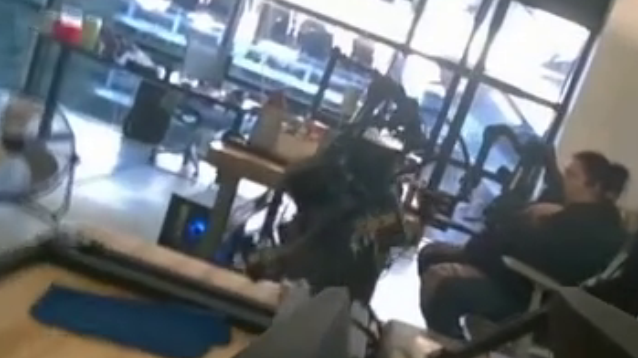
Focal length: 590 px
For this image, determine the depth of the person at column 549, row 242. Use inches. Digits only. 89.1
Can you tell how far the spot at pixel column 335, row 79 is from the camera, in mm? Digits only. 4353
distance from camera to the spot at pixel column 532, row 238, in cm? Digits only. 229.2
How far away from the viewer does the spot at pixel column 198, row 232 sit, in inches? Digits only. 101.4
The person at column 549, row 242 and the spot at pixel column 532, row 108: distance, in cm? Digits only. 224.4
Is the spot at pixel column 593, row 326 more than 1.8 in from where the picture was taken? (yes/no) yes
